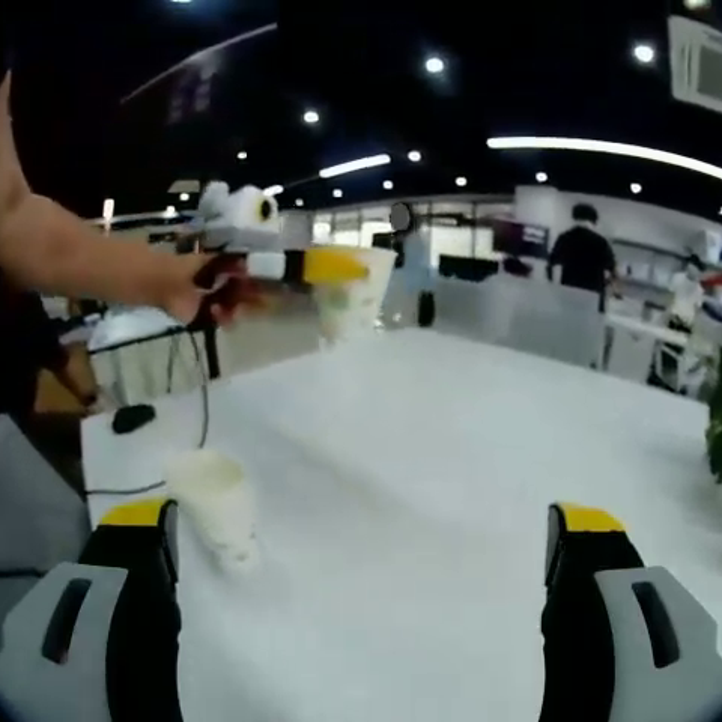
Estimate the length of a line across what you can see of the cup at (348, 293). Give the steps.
Actual span ≈ 5.3 cm
Edges: (321, 285), (380, 302)
Span in pixels = √((380 - 321)² + (302 - 285)²) = 61 px
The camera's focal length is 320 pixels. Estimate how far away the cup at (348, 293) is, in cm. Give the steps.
Distance from the camera = focal length × actual span / span in pixels = 320 × 5.3 / 61 = 27.8 cm
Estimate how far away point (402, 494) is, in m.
0.378
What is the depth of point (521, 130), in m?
2.626
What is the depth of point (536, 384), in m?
0.735
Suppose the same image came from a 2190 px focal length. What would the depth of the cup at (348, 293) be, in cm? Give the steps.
Distance from the camera = focal length × actual span / span in pixels = 2190 × 5.3 / 61 = 190.3 cm
